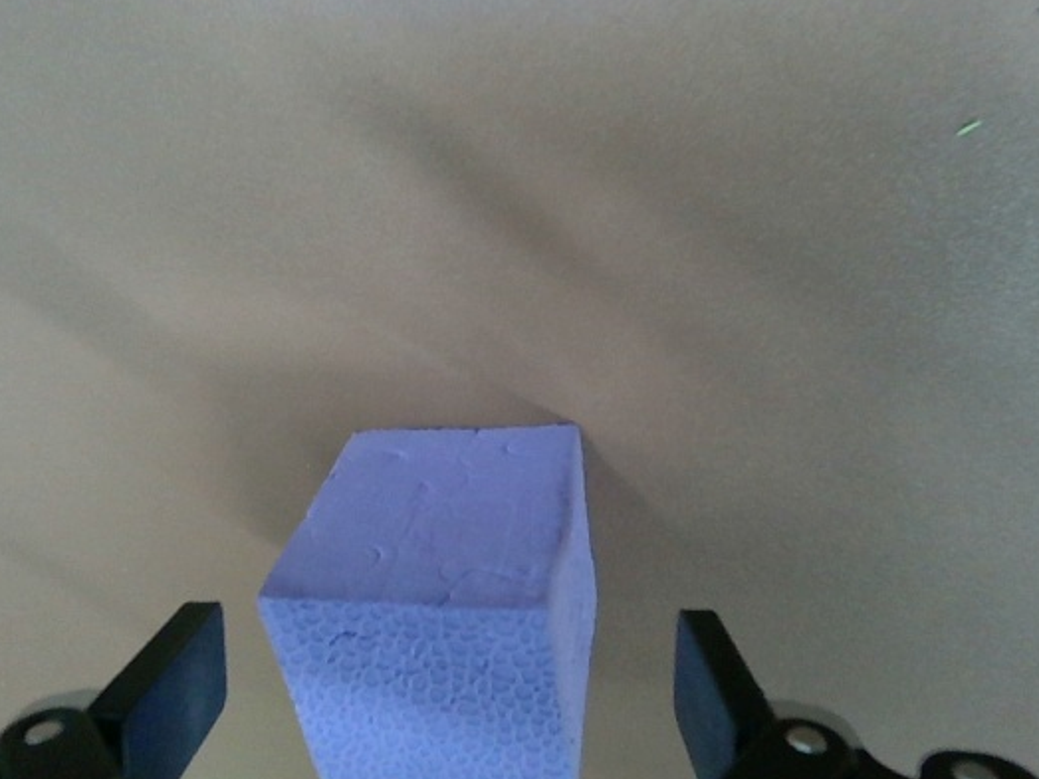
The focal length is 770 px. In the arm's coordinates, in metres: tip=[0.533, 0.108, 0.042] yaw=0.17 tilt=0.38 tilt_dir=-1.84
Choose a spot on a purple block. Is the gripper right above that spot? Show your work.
Purple block: pixel (429, 595)
Where the gripper would land: (451, 647)
Error right in the picture: about -0.001 m
Error up in the picture: about 0.022 m
Picture right, in the arm's axes = (cos(yaw), sin(yaw)) = (cos(0.17), sin(0.17)) = (0.986, 0.169)
Picture up, in the arm's axes = (-sin(yaw), cos(yaw)) = (-0.169, 0.986)
Move = error right * picture right + error up * picture up = -0.001 * (0.986, 0.169) + 0.022 * (-0.169, 0.986) = (-0.005, 0.022) m
Target = tip + move = (0.533, 0.108) + (-0.005, 0.022) = (0.528, 0.130) m
Length of the move = sqrt((-0.005)^2 + 0.022^2) = 0.023 m
Lined up (within 0.02 m)? 0.023 >= 0.02, so no
